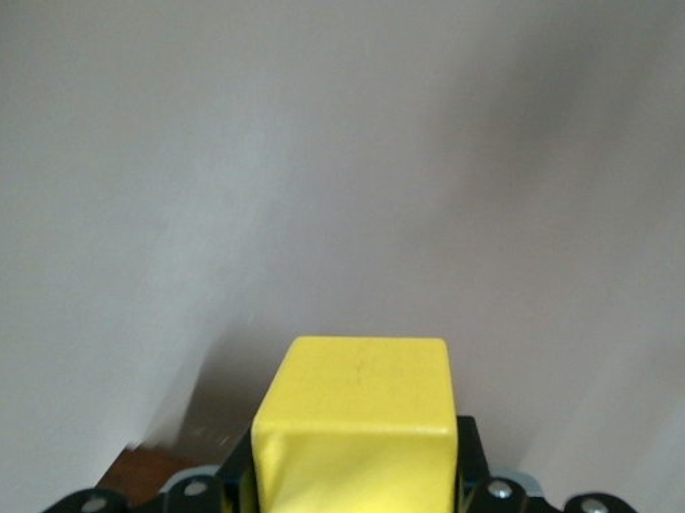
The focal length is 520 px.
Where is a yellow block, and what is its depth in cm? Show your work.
Location: (354, 429)
Edge pixels: (254, 456), (456, 456)
Span in the image = 456 - 254 = 202 px
Physical span ≈ 4.9 cm
Distance = focal length × physical span / span in the image = 520 × 4.9 / 202 = 12.6 cm
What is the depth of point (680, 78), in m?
0.482
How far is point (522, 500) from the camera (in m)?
0.112
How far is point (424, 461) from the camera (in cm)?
12.0
